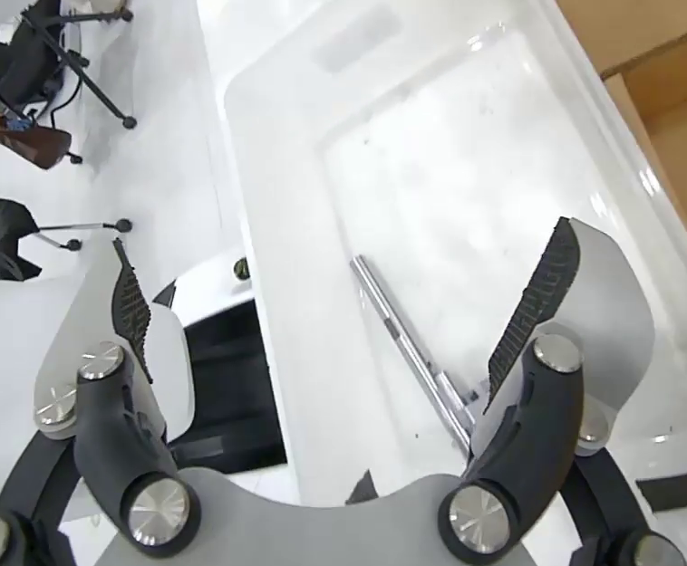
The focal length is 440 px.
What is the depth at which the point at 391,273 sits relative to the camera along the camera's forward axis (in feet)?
1.067

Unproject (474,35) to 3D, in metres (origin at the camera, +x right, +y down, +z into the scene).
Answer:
(0.094, -0.174, 0.289)

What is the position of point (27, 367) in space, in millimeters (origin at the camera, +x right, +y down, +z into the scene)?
(-261, 72, 370)

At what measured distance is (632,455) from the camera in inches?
9.04

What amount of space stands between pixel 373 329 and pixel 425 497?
0.265 m

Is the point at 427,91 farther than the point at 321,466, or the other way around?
the point at 427,91

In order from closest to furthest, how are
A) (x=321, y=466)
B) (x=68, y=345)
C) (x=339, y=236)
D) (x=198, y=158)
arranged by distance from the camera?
(x=68, y=345) → (x=321, y=466) → (x=339, y=236) → (x=198, y=158)

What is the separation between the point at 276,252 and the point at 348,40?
0.514ft

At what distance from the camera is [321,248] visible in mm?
345

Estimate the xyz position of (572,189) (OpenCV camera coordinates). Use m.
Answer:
(0.137, -0.053, 0.250)

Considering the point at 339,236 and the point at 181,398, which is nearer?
the point at 339,236

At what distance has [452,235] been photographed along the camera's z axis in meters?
0.296

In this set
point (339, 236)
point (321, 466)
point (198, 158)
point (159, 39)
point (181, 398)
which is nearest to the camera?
point (321, 466)

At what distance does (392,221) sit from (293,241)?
76 millimetres

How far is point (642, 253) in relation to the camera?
0.228 m

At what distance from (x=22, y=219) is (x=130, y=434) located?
1782 mm

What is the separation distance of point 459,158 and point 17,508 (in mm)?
284

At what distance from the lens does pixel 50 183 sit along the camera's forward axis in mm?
2469

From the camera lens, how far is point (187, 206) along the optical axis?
166.5 centimetres

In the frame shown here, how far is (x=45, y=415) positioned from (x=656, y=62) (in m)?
0.254

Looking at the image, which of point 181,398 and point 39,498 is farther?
point 181,398

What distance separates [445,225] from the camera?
0.300 metres

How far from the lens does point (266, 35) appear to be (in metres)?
0.428
